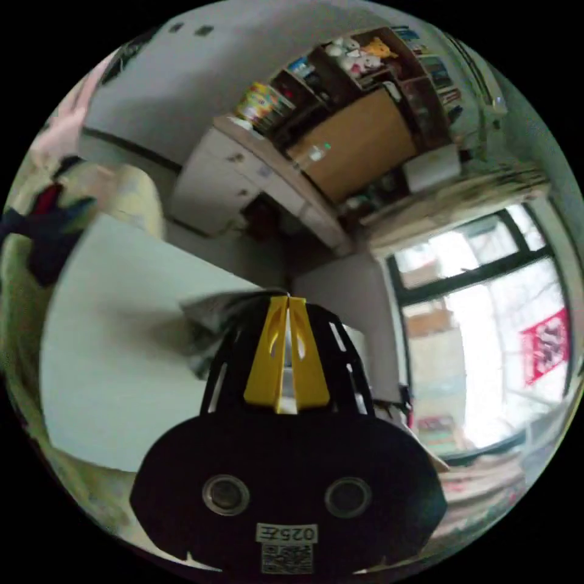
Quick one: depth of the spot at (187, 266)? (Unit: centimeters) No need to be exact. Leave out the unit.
41
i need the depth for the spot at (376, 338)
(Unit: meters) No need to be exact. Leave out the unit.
1.37
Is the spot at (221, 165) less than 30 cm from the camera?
nope
